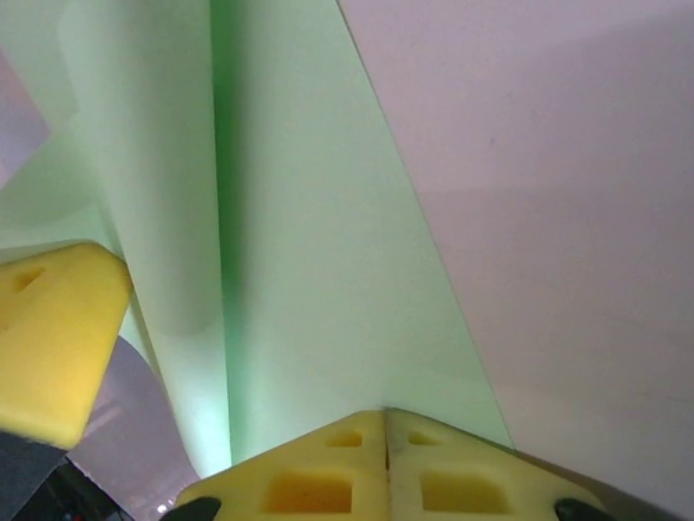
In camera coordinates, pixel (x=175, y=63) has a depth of 7.6 cm.
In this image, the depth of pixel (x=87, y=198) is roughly 11.3 cm.
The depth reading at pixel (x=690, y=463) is 5.7 cm.
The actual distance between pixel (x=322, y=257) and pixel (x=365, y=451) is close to 3.0 cm.
